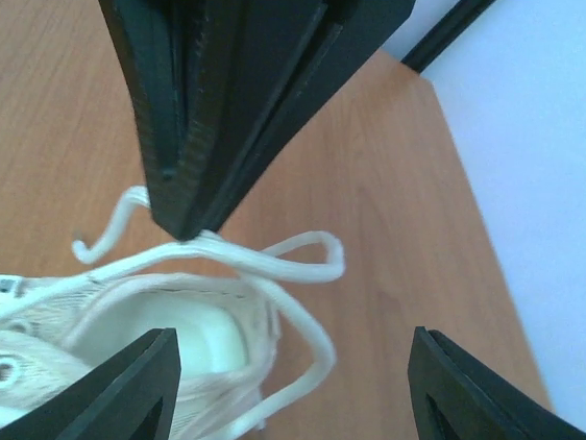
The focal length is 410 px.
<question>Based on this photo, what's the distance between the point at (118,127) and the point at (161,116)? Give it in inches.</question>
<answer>About 7.4 inches</answer>
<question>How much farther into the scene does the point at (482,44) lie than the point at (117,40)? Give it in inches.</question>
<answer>About 19.6 inches</answer>
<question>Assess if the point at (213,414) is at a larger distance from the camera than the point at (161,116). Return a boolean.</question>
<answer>True</answer>
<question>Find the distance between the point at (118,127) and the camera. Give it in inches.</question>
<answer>About 10.5 inches</answer>
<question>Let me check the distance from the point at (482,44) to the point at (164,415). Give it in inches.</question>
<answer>About 26.2 inches</answer>
